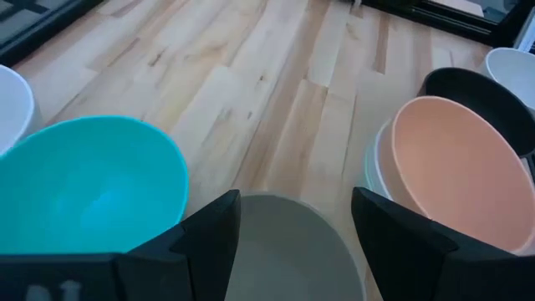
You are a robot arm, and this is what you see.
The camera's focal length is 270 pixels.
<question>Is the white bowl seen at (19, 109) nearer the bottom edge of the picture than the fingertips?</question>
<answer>no</answer>
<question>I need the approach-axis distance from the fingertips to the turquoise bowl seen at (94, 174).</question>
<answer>14.1 cm</answer>
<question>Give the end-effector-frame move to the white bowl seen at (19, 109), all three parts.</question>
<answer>left 26.0 cm / up 0.5 cm / forward 16.8 cm</answer>
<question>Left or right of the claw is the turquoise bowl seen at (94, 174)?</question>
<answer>left</answer>
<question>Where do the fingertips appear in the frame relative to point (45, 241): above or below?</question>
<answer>above</answer>
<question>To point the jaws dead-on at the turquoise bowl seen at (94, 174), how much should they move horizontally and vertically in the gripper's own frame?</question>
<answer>left 18.2 cm / down 5.3 cm</answer>
